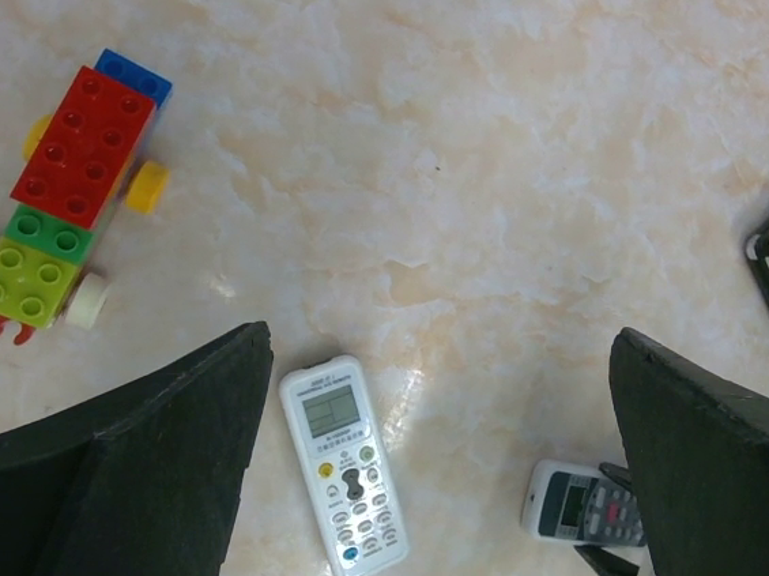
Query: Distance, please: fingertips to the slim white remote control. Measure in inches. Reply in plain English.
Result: 8.2 inches from the fingertips.
